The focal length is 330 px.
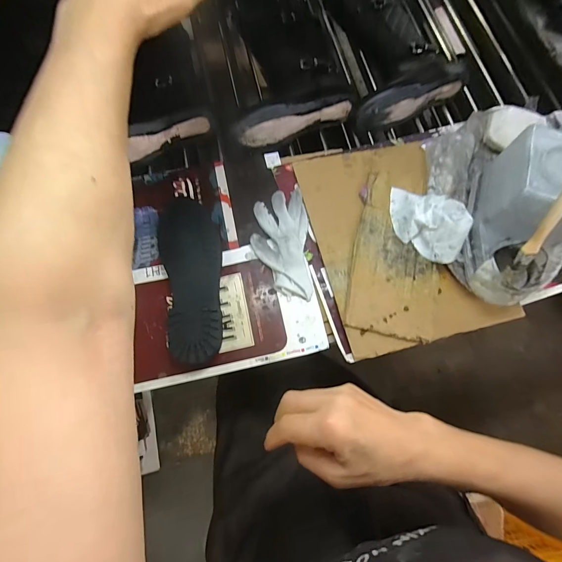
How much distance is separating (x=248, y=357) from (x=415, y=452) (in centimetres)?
23.6

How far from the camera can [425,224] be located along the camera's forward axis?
0.46 m

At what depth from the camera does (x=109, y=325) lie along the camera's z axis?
0.531ft

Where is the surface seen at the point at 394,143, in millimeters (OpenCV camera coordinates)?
(197, -239, 567)

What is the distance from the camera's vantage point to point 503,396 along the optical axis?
1132 mm

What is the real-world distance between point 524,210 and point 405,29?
1.754ft

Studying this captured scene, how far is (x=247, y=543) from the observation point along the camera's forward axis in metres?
0.40

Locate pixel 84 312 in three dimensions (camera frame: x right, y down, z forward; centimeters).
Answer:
(-9.1, 1.5, 15.2)

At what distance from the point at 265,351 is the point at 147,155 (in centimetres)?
38.9

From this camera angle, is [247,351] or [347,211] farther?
[347,211]

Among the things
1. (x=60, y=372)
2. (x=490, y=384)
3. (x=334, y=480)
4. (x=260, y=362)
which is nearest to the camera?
(x=60, y=372)

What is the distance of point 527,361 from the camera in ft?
3.87

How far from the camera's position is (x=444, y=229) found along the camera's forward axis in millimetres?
449

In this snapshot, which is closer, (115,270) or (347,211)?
(115,270)

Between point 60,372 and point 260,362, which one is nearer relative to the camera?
point 60,372

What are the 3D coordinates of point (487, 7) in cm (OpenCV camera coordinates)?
(49.5, -65.7, 78.5)

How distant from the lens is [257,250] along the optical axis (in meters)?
0.48

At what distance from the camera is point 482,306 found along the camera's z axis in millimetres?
465

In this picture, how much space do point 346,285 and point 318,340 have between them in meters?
0.09

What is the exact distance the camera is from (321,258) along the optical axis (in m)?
0.47

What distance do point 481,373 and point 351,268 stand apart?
3.242 ft

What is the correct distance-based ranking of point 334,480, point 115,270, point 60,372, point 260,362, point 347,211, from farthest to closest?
1. point 347,211
2. point 260,362
3. point 334,480
4. point 115,270
5. point 60,372

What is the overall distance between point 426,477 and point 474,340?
1103 millimetres
